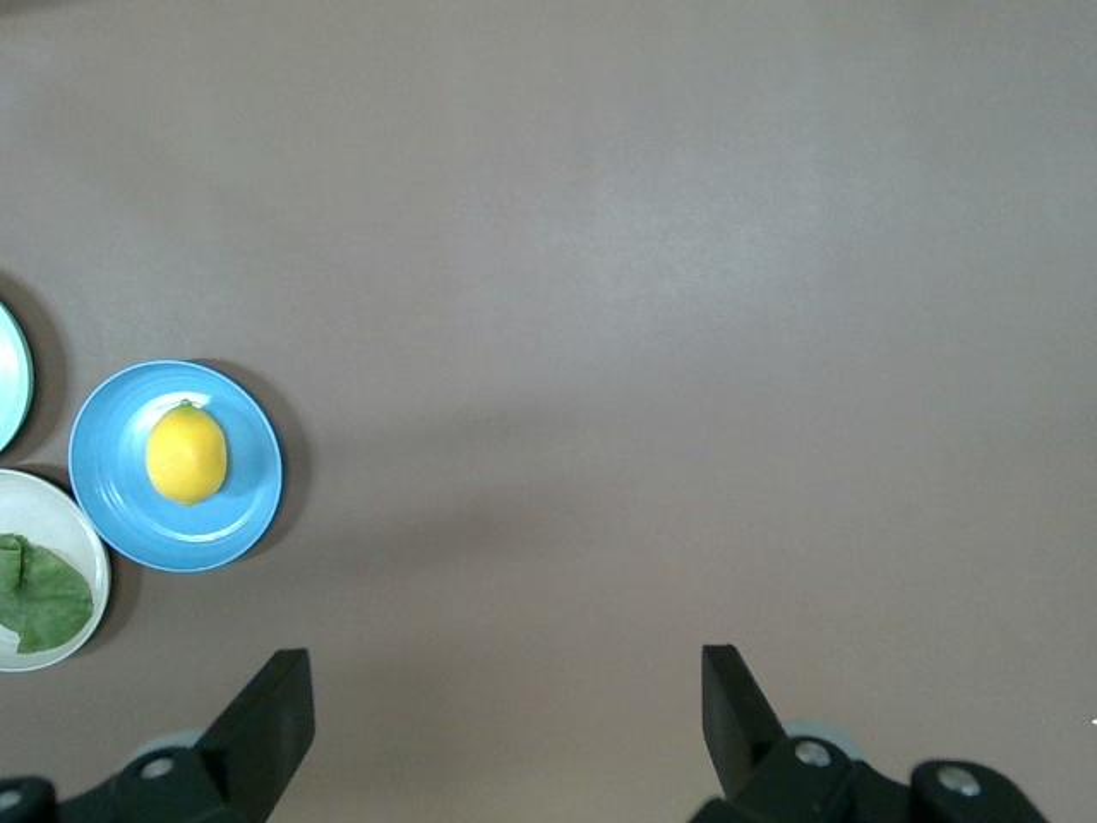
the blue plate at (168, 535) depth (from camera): 63.5 cm
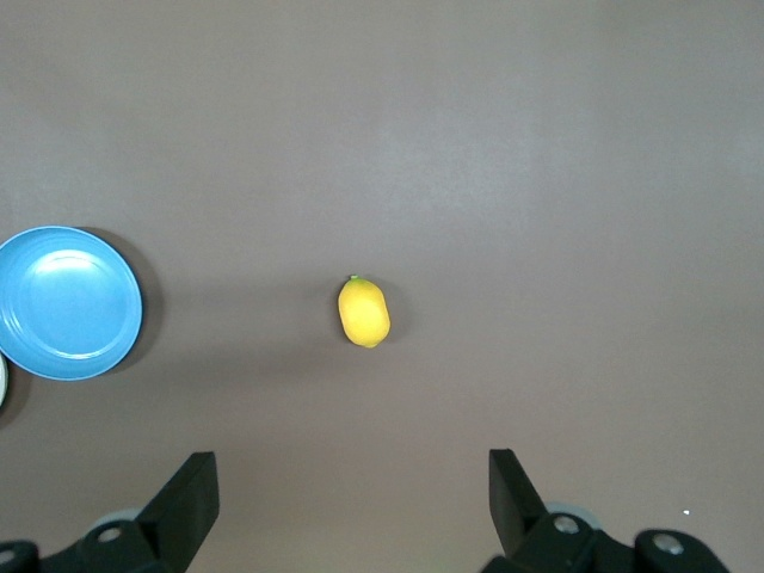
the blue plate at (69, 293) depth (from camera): 59.6 cm
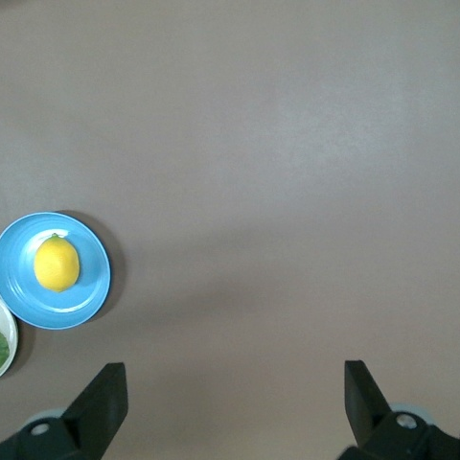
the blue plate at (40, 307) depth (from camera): 63.7 cm
